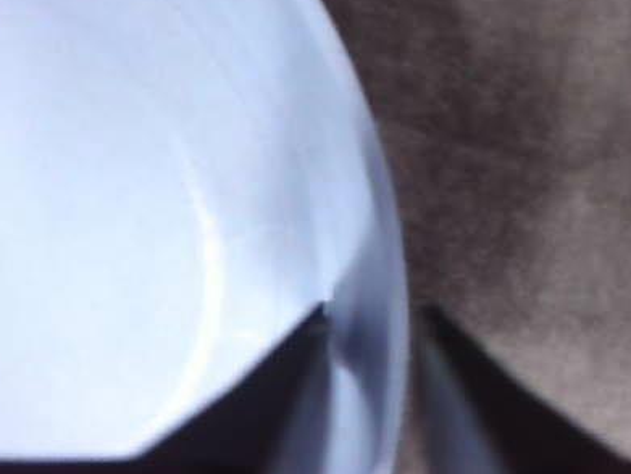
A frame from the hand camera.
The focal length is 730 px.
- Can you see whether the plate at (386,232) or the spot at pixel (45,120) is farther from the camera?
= spot at pixel (45,120)
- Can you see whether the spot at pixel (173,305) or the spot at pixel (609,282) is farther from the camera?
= spot at pixel (173,305)
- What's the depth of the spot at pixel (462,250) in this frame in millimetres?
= 130
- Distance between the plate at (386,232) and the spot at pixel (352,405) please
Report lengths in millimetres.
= 31
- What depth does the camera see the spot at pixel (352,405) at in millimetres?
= 130
